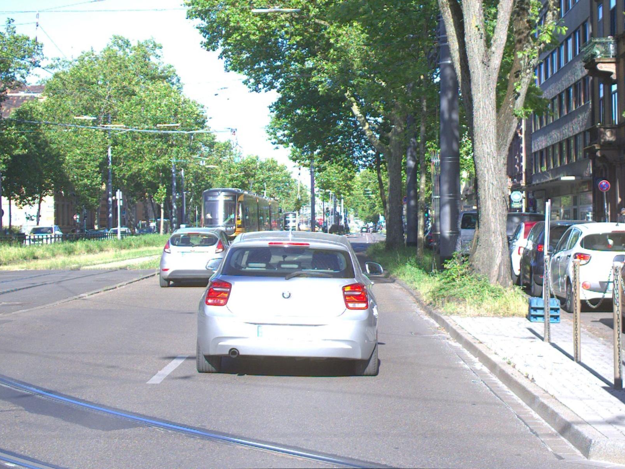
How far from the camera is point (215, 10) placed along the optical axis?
50109 mm

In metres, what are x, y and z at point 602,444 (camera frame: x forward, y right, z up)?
(8.22, 1.79, -1.28)

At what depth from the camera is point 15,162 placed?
7973cm

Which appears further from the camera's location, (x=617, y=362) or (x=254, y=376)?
(x=617, y=362)

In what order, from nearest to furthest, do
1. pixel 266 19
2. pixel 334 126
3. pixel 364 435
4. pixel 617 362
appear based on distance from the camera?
pixel 364 435 → pixel 617 362 → pixel 266 19 → pixel 334 126

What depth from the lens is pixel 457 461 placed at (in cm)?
819

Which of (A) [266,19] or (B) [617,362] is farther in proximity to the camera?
(A) [266,19]

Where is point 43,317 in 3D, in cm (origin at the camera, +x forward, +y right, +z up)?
(1978, -397, -122)

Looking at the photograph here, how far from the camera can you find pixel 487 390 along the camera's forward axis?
1191cm

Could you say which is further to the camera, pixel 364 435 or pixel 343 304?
pixel 343 304

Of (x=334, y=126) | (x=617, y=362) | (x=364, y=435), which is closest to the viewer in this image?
(x=364, y=435)

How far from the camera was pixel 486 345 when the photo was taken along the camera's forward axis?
15565 millimetres

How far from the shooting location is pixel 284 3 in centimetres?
4998

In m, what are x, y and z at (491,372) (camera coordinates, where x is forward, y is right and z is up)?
(13.39, 1.80, -1.37)

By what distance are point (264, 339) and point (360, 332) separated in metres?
0.94

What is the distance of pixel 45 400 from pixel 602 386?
464cm

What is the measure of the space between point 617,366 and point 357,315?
9.80ft

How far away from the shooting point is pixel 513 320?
758 inches

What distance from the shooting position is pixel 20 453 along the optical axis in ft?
28.0

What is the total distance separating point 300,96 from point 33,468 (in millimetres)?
68080

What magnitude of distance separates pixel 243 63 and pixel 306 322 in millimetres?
51257

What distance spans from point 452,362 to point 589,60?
58422 mm

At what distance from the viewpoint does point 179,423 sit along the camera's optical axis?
989 centimetres
